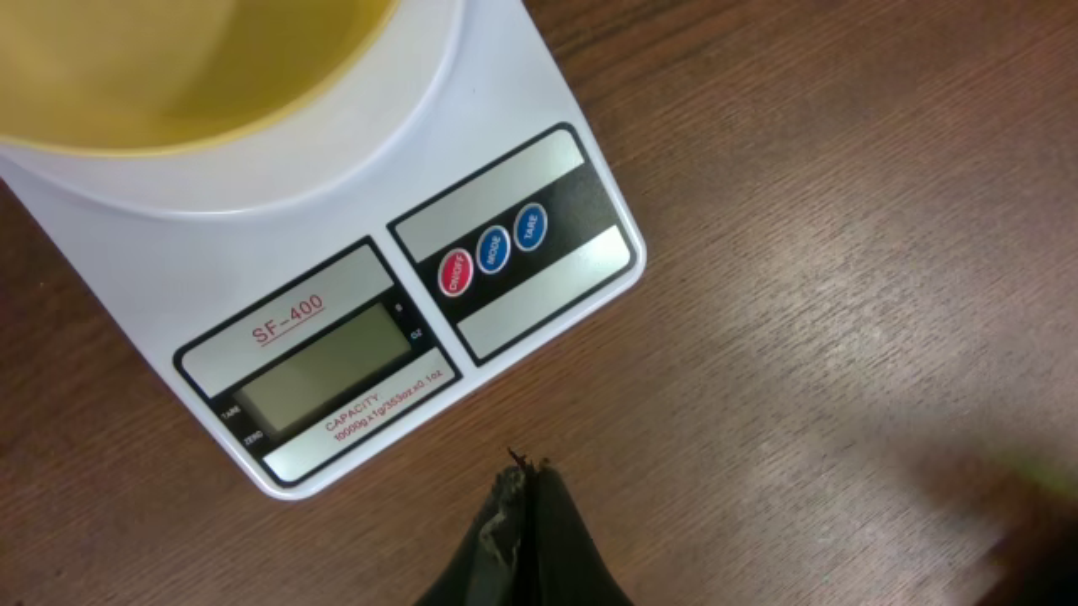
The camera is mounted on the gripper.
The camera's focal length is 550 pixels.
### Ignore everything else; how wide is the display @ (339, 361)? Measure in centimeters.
1.8

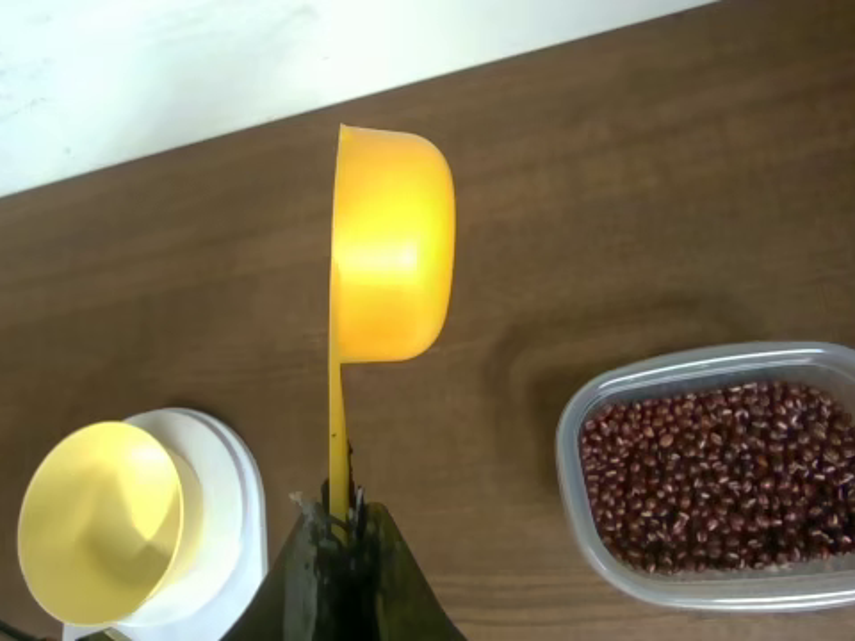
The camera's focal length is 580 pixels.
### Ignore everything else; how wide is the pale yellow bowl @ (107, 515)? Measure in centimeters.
12.5

